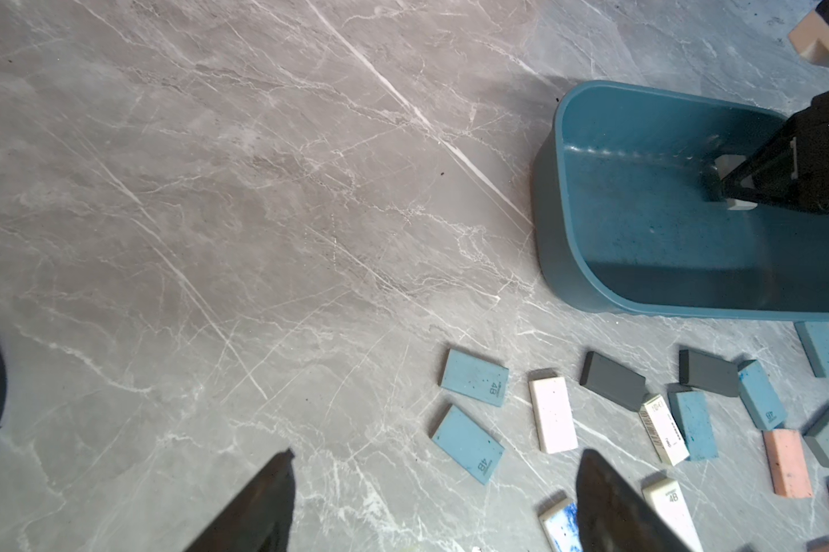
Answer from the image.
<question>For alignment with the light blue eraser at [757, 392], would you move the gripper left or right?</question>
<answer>right</answer>
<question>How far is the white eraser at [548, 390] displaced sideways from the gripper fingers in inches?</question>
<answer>right: 3.0</answer>
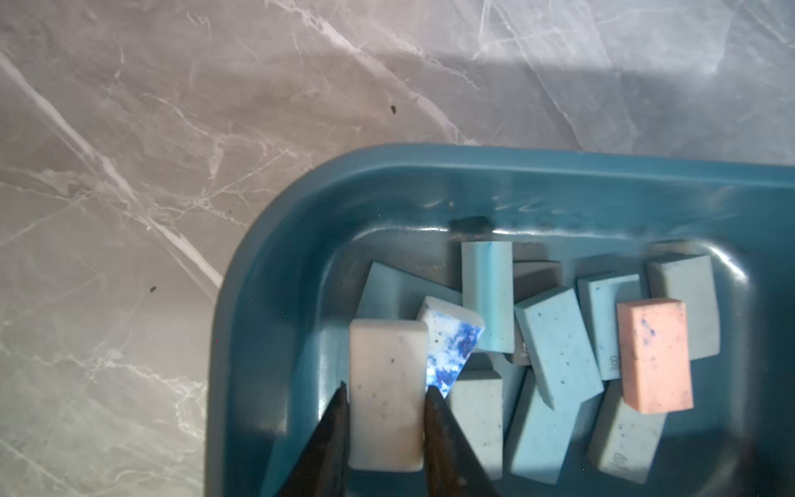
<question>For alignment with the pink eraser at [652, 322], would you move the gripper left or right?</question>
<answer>right</answer>
